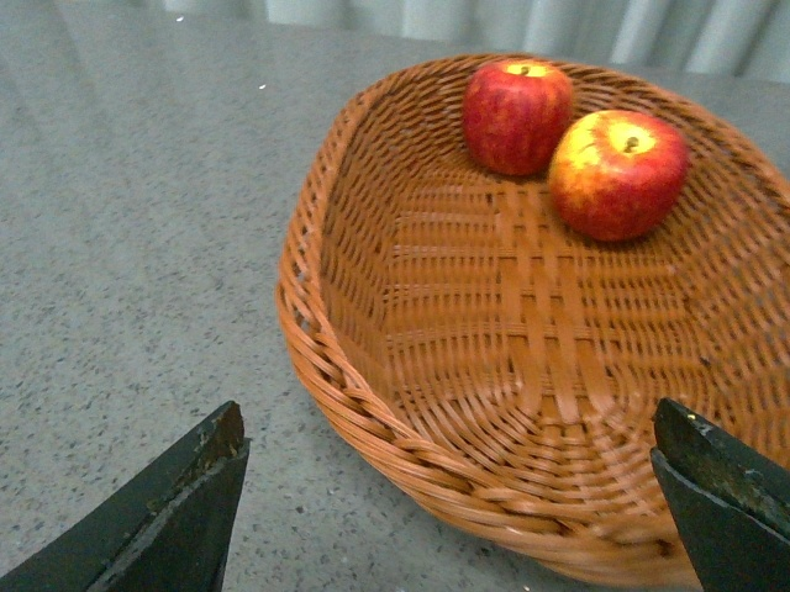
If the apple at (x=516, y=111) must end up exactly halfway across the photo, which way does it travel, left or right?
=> left
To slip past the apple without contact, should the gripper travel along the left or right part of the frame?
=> left
